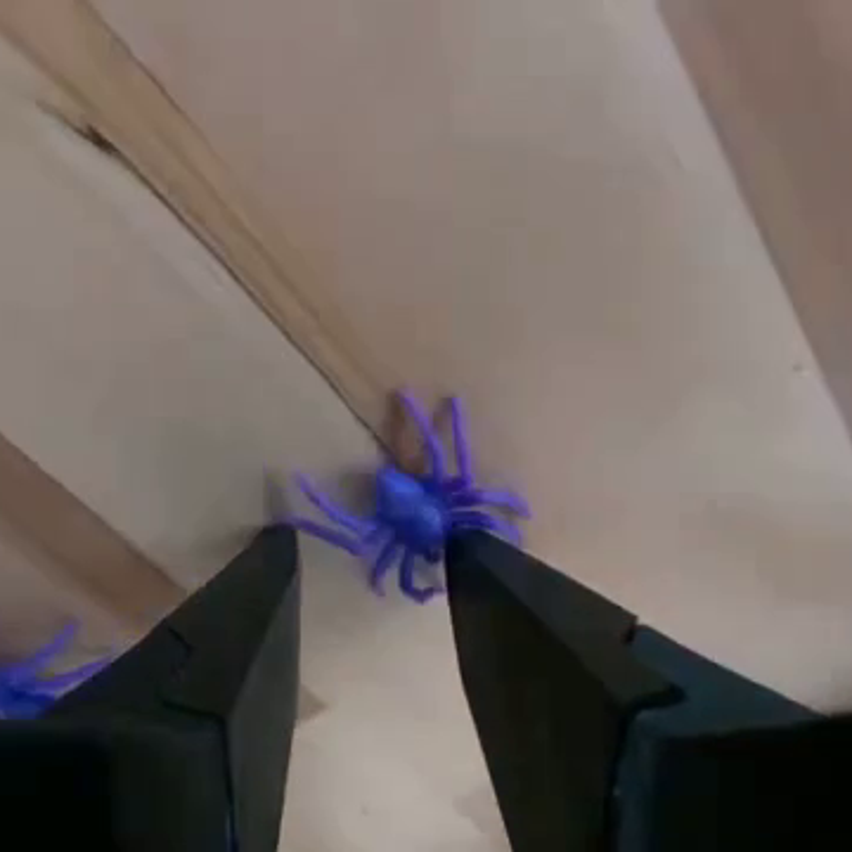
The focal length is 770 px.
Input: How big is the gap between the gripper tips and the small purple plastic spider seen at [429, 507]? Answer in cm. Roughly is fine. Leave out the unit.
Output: 1
